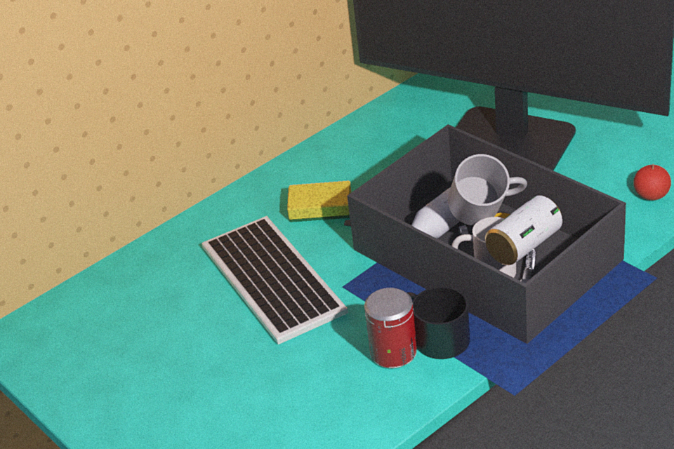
- Give the depth of the can at pixel (390, 327) relative to the camera. (in m)
- ~2.08 m
- Distance of the spot at pixel (617, 119) from the lens? (in m)
- ~2.59 m
- what depth is the spot at pixel (616, 199) at
(in m)
- ~2.21 m
- Estimate the distance from the camera to the keyboard at pixel (274, 279). (in m)
- ~2.31 m
- The spot at pixel (619, 101) is how far from the camera? (in m)
- ~2.40 m
- What is the depth value of the sponge at pixel (319, 201)? (in m)
- ~2.44 m
- Work out how far the spot at pixel (399, 274) is from the camera's viewpoint. (in m)
- ~2.31 m
